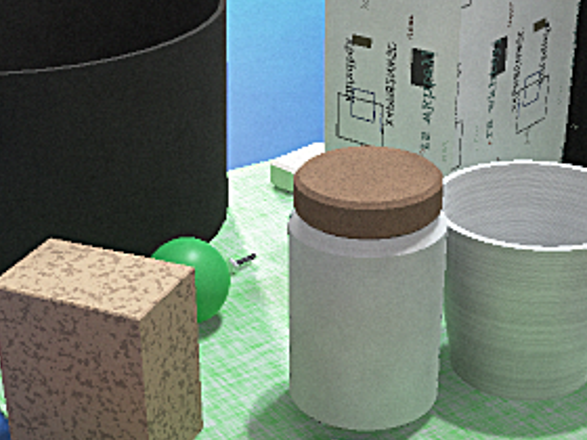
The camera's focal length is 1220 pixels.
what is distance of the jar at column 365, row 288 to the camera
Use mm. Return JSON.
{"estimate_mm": 450}

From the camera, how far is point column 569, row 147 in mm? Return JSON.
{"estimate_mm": 653}

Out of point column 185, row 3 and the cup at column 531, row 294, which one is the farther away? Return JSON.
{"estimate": "point column 185, row 3"}

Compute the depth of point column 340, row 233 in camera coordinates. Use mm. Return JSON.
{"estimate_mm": 446}

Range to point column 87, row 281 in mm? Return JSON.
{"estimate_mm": 445}

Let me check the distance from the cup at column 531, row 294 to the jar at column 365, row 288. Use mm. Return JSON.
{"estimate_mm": 69}

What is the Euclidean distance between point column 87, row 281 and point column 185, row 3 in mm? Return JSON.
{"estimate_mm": 279}

